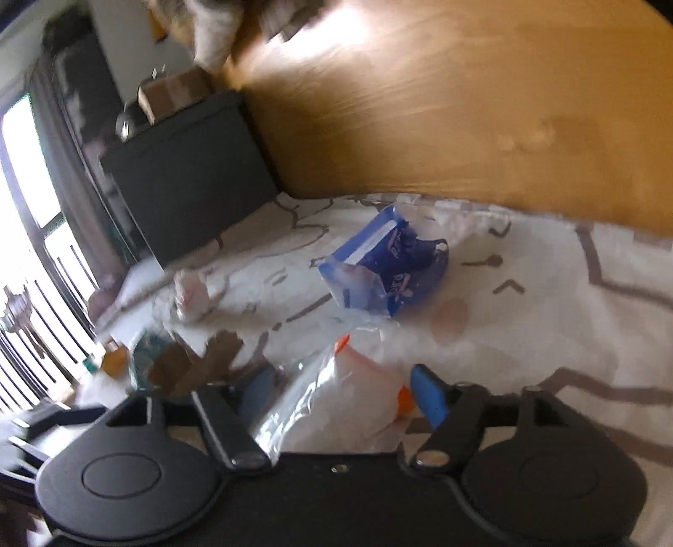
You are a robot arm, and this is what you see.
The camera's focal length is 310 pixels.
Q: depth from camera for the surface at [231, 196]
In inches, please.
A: approximately 27.7 inches
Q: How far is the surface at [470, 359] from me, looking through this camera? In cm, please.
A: approximately 18.6 centimeters
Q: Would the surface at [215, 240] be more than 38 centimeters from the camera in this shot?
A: yep
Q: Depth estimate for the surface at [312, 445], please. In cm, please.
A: approximately 14.4 centimeters
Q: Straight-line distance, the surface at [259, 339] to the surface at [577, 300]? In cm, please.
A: approximately 28.5 centimeters
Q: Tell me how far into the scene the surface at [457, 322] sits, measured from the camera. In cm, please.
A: approximately 21.8 centimeters
